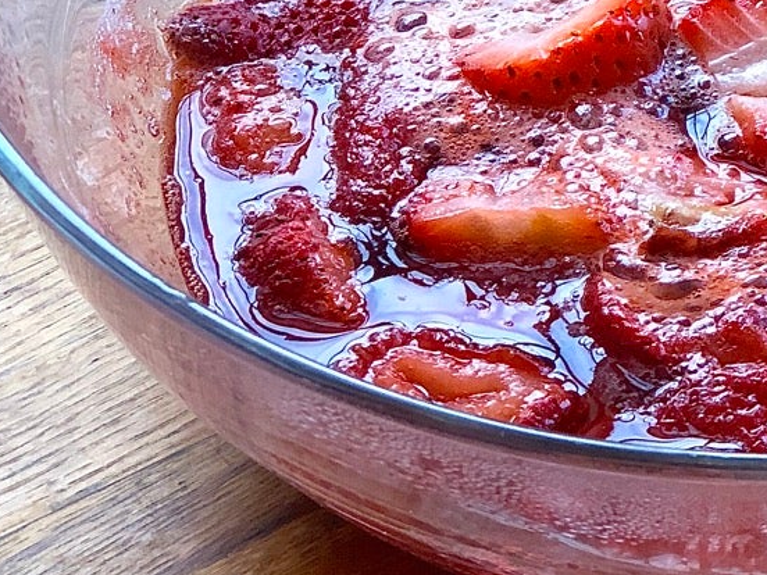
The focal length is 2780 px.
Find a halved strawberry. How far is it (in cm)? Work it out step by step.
Pixel: (464, 377)
Edges: (350, 350), (584, 406)
Size in pixels = √((584 - 350)² + (406 - 350)²) = 241 px
Actual size ≈ 3.0 cm
Distance = focal length × actual size / size in pixels = 2780 × 3.0 / 241 = 34.6 cm
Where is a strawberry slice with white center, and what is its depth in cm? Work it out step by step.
Pixel: (500, 225)
Edges: (400, 225), (606, 227)
Size in pixels = √((606 - 400)² + (227 - 225)²) = 206 px
Actual size ≈ 2.6 cm
Distance = focal length × actual size / size in pixels = 2780 × 2.6 / 206 = 35.1 cm
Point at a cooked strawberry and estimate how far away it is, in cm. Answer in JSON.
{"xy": [749, 370], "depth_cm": 34.0}
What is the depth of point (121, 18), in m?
0.401
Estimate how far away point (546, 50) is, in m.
0.378
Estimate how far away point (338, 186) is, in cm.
37.0
